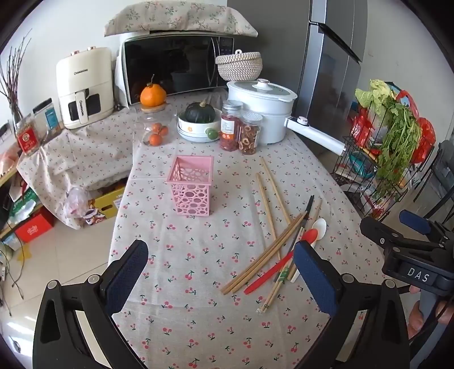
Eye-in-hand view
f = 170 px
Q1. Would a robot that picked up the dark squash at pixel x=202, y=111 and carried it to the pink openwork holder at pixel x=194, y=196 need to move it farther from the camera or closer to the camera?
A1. closer

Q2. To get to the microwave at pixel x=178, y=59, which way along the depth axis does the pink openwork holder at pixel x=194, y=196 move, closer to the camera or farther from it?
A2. farther

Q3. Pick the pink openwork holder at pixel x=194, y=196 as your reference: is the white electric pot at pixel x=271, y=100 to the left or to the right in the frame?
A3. right

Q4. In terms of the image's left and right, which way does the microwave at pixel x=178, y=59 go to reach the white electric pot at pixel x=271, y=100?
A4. right

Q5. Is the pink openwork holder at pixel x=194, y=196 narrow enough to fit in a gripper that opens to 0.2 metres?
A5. yes

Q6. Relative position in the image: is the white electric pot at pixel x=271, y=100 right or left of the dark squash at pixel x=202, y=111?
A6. right

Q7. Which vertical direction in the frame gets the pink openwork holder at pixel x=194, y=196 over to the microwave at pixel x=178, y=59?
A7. up

